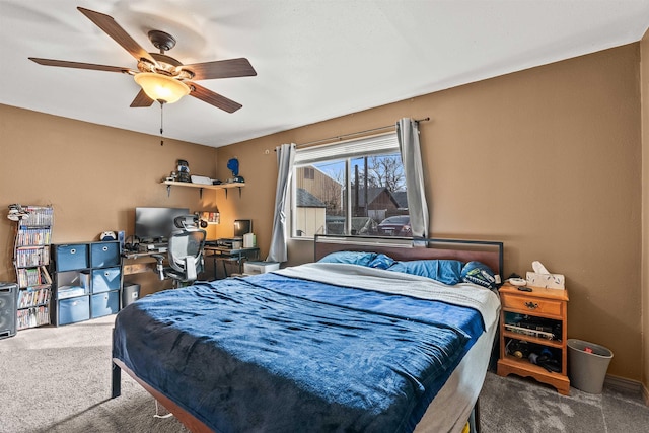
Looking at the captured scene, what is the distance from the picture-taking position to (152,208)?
4.46 m

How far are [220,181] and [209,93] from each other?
3.06 metres

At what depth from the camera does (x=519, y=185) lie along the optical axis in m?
2.64

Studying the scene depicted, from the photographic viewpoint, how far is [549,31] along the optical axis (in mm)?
2104

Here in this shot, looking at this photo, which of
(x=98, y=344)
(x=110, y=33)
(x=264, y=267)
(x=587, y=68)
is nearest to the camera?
(x=110, y=33)

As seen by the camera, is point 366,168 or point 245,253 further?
point 245,253

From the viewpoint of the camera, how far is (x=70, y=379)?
2.36m

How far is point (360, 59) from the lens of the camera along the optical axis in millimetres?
2465

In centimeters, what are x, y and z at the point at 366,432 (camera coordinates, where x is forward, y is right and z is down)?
(91, 13, 66)

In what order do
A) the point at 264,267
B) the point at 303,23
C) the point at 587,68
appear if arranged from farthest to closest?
the point at 264,267 > the point at 587,68 > the point at 303,23

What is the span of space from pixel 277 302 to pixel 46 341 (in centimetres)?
281

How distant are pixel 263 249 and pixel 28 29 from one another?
3.42 meters

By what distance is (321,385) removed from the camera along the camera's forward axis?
3.53 feet

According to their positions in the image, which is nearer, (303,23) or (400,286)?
(303,23)

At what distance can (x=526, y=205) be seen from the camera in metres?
2.61

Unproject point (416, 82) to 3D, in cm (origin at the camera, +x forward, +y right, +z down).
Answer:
(289, 89, -129)

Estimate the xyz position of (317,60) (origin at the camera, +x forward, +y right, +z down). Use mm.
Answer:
(2475, -54, -1291)

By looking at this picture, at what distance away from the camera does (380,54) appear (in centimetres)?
239

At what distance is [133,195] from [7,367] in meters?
2.49

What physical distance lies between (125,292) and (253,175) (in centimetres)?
244

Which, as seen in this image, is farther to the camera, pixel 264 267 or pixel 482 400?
pixel 264 267

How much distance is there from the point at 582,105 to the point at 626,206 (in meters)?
0.84

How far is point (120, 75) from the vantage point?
2.68 metres
